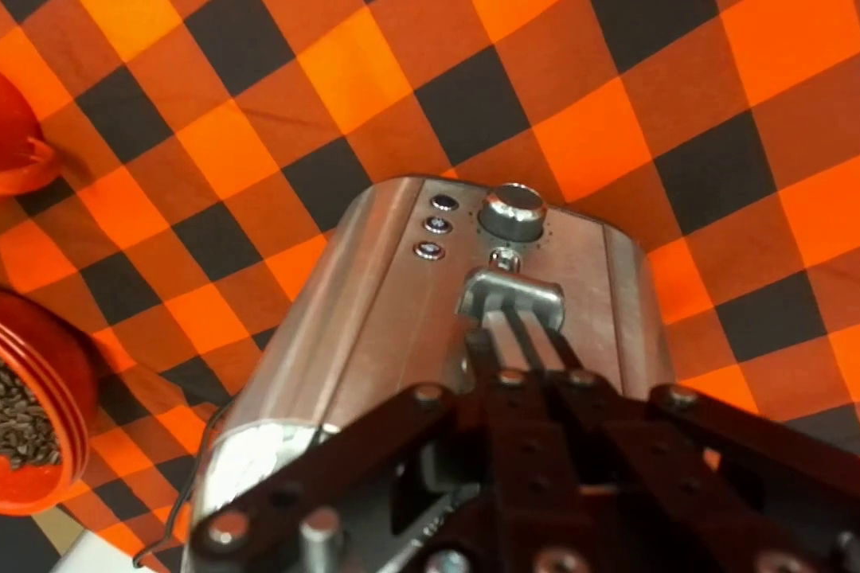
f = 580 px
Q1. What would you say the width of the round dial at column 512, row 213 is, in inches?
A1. roughly 1.0 inches

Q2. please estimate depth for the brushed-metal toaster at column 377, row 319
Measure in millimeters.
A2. Roughly 191 millimeters from the viewpoint.

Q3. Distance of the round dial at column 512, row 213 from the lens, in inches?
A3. Around 9.0 inches.

